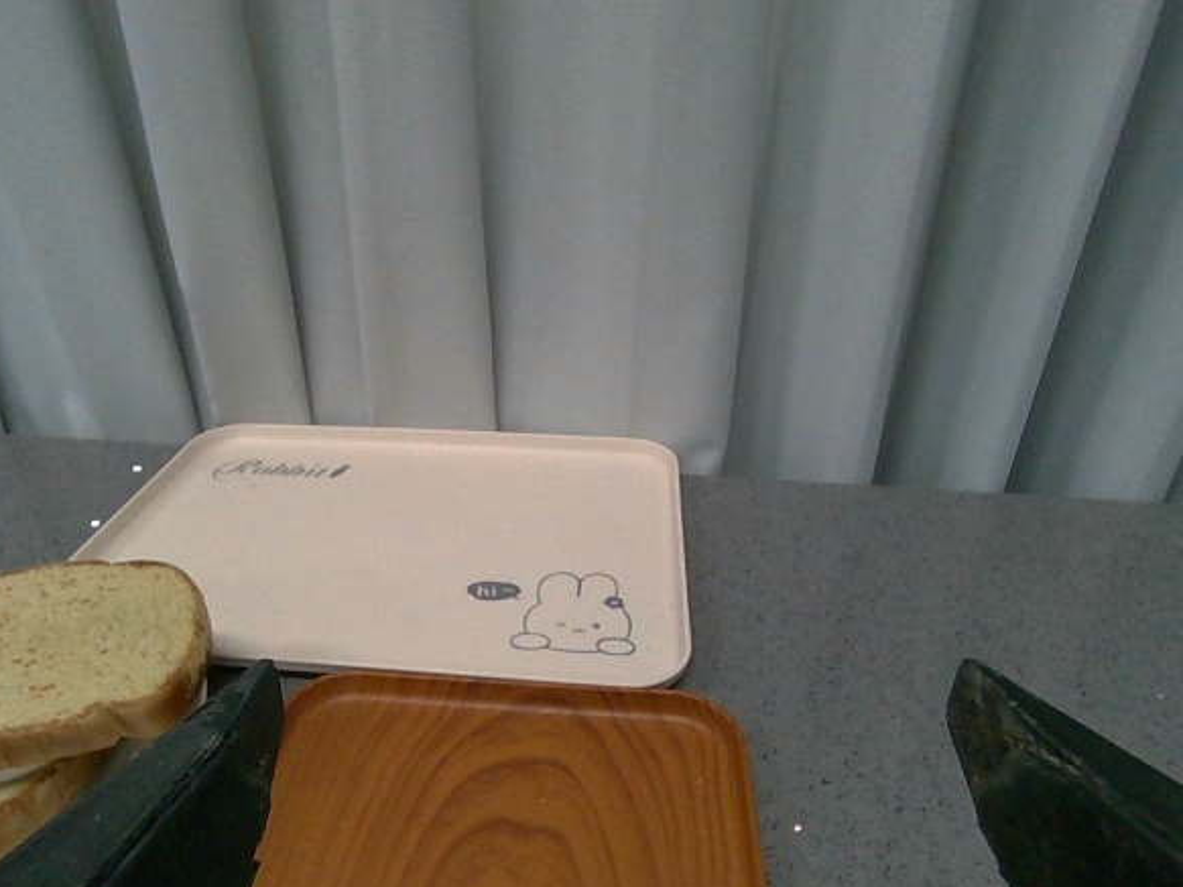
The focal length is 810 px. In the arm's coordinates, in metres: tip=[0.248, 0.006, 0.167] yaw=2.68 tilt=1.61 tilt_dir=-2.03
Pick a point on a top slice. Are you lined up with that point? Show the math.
Top slice: at (35, 660)
Where the gripper would land if lowered vertically: below the image
Gap right in the image ≈ -0.219 m
Gap up in the image ≈ 0.182 m
Image right, in the arm's axes = (cos(yaw), sin(yaw)) = (cos(2.68), sin(2.68)) = (-0.895, 0.445)
Image up, in the arm's axes = (-sin(yaw), cos(yaw)) = (-0.445, -0.895)
Move = gap right · image right + gap up · image up = -0.219 · (-0.895, 0.445) + 0.182 · (-0.445, -0.895) = (0.115, -0.260) m
Target = tip + move = (0.248, 0.006) + (0.115, -0.260) = (0.363, -0.254) m
Distance to move = √(0.115² + (-0.260)²) = 0.284 m
Lined up (within 0.02 m)? 0.284 ≥ 0.02, so no
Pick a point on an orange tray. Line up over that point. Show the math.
Orange tray: at (503, 835)
Where the gripper would land if lowered vertically: below the image
Gap right in the image ≈ -0.029 m
Gap up in the image ≈ 0.160 m
Image right, in the arm's axes = (cos(yaw), sin(yaw)) = (cos(2.68), sin(2.68)) = (-0.895, 0.445)
Image up, in the arm's axes = (-sin(yaw), cos(yaw)) = (-0.445, -0.895)
Move = gap right · image right + gap up · image up = -0.029 · (-0.895, 0.445) + 0.160 · (-0.445, -0.895) = (-0.045, -0.156) m
Target = tip + move = (0.248, 0.006) + (-0.045, -0.156) = (0.203, -0.150) m
Distance to move = √((-0.045)² + (-0.156)²) = 0.162 m
Lined up already (within 0.02 m)? 0.162 ≥ 0.02, so no
